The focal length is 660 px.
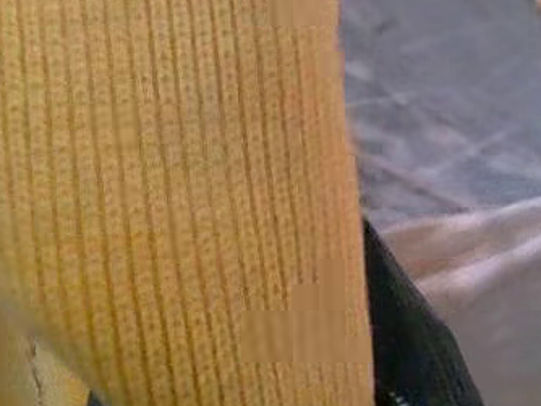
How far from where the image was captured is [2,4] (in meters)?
0.06

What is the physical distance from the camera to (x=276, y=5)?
61mm

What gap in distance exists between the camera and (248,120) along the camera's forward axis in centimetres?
6.0

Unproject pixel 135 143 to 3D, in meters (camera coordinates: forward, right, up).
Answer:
(0.058, -0.012, 0.005)

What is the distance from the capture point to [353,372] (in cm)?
6.3

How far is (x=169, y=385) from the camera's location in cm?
5.8

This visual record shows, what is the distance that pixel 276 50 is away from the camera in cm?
6.1

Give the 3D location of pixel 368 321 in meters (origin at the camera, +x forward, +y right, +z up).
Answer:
(0.067, 0.010, -0.012)

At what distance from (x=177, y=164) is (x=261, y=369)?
0.064 feet

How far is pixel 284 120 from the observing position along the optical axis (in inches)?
2.42

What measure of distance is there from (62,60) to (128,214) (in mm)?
15

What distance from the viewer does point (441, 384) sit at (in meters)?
0.07

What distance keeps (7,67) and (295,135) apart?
2.7 centimetres

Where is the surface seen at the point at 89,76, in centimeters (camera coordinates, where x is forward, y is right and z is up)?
(5.8, -1.6, 1.1)

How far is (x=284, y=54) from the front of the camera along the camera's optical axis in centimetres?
6.2
